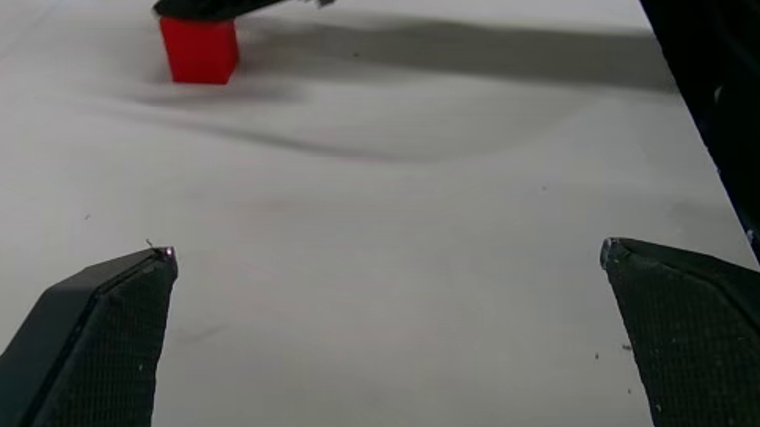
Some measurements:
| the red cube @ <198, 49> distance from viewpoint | 321 millimeters. |
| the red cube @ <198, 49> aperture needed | 37 millimeters. |
